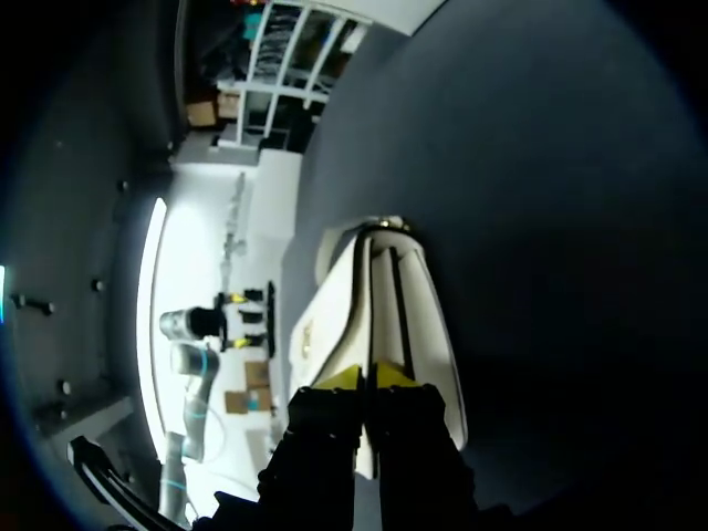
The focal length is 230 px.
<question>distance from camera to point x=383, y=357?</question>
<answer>4.7 inches</answer>
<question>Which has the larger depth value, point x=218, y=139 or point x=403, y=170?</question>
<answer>point x=218, y=139</answer>
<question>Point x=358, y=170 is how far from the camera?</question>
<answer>10.1 inches</answer>
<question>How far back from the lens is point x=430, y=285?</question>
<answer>5.2 inches</answer>
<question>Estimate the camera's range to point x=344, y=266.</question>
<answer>5.6 inches</answer>
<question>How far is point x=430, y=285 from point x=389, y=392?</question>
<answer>2.7 inches</answer>
